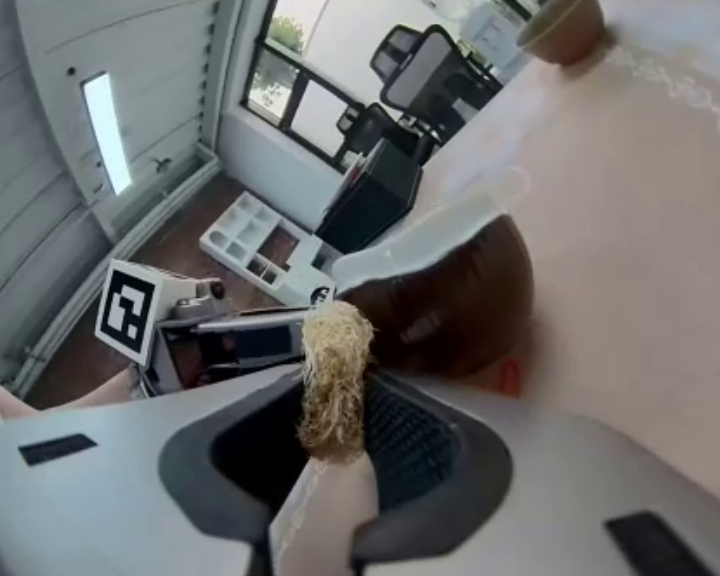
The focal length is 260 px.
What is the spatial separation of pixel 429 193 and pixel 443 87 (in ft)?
4.28

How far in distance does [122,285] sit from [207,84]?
3427mm

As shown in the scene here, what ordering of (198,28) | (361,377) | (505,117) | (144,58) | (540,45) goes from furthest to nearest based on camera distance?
(198,28), (144,58), (505,117), (540,45), (361,377)

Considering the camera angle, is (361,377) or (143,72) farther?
(143,72)

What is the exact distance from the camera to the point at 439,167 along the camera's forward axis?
380 mm

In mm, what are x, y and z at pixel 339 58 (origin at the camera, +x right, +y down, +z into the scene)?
(-181, -2260, 1972)

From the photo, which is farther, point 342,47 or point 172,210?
point 172,210

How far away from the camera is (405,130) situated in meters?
2.02

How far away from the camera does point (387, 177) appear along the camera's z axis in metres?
0.38

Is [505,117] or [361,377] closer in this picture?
[361,377]

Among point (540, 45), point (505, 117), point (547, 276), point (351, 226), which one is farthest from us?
point (351, 226)

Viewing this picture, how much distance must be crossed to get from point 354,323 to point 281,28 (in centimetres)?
322.2

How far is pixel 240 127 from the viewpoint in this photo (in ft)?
8.77

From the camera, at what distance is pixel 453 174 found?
1.046 feet

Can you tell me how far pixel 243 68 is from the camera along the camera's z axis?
2133mm

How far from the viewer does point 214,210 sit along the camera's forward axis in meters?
3.14

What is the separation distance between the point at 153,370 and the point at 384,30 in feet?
9.16

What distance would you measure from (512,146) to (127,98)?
2.78 metres

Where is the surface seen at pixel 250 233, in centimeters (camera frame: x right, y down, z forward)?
(-143.1, -68.5, 318.9)

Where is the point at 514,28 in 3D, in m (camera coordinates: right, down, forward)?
(1.050, -1.596, 1.046)

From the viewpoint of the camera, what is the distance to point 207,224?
305.5cm

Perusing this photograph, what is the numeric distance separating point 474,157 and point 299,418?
1.080 feet

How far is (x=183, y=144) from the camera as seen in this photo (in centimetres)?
260.8
